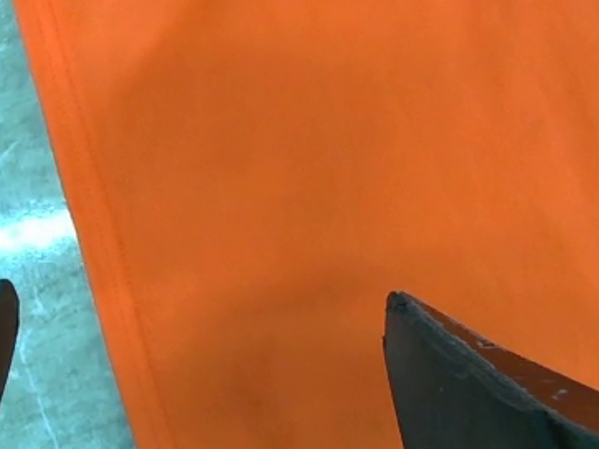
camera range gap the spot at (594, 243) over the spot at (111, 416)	48 mm
